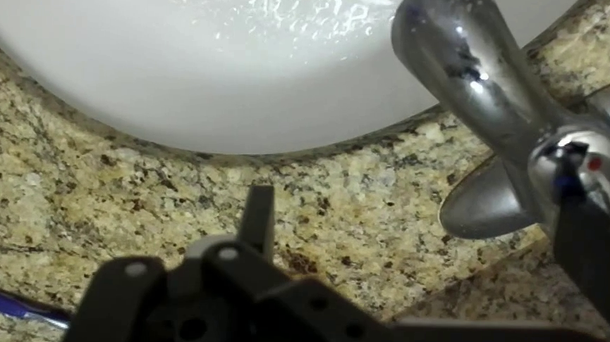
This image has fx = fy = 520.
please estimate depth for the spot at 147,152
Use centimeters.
Approximately 32.0 cm
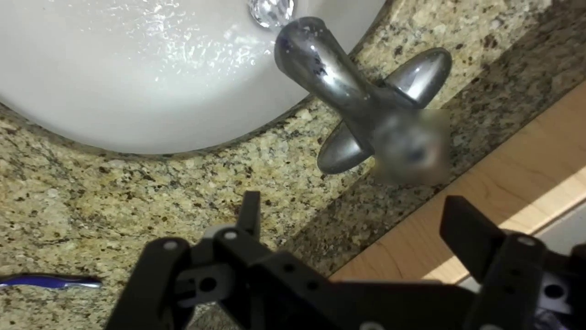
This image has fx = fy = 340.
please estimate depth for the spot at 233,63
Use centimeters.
Approximately 36.2 cm
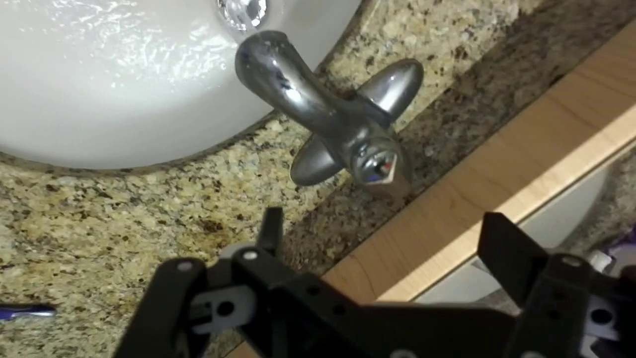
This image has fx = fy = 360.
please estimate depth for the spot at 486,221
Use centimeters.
Approximately 15.7 cm
